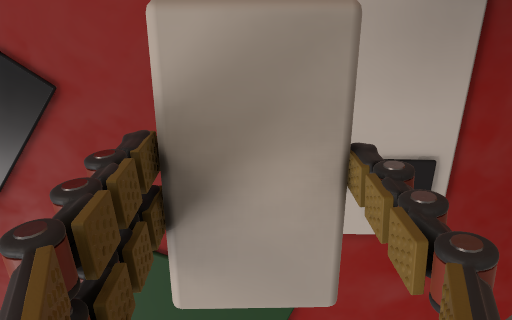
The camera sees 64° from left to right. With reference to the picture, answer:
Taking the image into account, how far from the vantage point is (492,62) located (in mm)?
299

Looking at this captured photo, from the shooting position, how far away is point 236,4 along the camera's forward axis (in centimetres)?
14.7

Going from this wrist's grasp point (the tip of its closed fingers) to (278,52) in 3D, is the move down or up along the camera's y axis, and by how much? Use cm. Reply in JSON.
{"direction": "up", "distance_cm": 5.1}

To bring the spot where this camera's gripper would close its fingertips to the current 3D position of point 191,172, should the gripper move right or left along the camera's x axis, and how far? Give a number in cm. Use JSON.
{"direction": "left", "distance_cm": 2.6}

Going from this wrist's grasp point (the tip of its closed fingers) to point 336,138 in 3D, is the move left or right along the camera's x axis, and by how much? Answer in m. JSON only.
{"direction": "right", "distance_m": 0.033}

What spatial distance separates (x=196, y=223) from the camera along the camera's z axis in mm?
178

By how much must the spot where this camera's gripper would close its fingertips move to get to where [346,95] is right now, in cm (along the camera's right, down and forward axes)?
(3.6, -3.6, -1.0)

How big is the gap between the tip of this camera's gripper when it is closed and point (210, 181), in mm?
18

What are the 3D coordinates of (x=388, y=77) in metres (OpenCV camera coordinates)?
(0.096, -0.060, 0.297)

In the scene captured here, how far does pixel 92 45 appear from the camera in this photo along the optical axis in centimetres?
29.1

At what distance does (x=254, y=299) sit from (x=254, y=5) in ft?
0.425

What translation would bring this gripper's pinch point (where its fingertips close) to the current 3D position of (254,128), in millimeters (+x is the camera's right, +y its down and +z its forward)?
(0, -23, -6)

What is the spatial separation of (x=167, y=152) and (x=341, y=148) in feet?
0.231

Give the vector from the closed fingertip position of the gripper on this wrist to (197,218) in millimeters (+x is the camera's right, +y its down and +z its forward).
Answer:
(-24, 14, 9)

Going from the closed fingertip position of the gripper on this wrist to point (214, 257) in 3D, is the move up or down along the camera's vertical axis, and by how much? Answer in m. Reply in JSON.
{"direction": "down", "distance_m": 0.033}

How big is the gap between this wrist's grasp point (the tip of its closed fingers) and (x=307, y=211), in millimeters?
27

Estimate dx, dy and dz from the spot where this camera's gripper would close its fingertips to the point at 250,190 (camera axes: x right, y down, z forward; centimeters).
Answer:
(-0.1, 0.2, 0.4)

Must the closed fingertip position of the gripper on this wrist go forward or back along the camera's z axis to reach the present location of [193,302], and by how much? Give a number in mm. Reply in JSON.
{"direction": "forward", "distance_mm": 25}

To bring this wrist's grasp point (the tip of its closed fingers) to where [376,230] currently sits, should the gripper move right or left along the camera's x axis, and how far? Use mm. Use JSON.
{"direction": "right", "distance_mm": 42}
